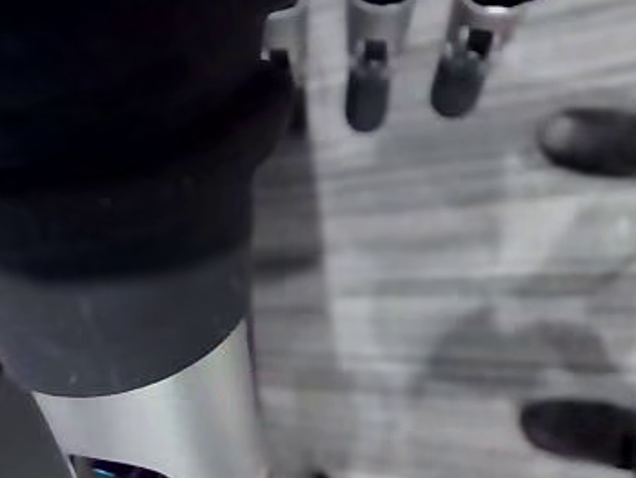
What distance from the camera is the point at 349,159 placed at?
0.666 m

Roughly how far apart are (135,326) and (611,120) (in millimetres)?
583

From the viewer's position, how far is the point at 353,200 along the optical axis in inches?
26.59

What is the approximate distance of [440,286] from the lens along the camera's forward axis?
64.5cm

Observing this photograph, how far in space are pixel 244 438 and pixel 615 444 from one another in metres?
0.610

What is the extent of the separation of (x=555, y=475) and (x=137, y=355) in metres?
0.676

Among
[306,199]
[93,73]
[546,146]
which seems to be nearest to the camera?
[93,73]

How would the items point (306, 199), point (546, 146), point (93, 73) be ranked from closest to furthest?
point (93, 73) → point (546, 146) → point (306, 199)

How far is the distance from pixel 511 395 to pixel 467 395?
0.049m

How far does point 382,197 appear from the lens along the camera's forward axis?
656 millimetres

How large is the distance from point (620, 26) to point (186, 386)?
591 millimetres

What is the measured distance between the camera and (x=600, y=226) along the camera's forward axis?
21.99 inches

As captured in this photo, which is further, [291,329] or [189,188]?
[291,329]

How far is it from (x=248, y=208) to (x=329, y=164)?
61.7cm

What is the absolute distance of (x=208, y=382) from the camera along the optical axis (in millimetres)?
76

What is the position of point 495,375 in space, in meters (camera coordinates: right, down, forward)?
(0.203, 0.153, 0.637)

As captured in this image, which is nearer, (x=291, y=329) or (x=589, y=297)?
(x=589, y=297)

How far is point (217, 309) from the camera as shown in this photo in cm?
7.1

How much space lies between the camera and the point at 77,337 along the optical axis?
64mm

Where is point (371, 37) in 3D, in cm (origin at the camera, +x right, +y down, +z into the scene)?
(1.5, -5.7, 14.8)

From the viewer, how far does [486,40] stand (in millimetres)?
152

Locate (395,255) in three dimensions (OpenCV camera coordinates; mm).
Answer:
(94, 18, 663)

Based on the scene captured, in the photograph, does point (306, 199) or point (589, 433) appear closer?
point (589, 433)
